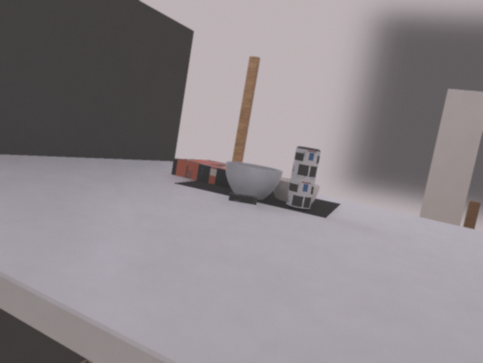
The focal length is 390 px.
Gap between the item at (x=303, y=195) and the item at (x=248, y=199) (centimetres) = 7.0
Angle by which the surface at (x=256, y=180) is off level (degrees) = 73
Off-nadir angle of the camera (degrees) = 84
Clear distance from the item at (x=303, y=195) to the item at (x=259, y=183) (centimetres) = 2.6
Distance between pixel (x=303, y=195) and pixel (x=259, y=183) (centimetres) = 9.7
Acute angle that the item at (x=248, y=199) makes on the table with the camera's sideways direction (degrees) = 2
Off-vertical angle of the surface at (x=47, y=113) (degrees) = 0
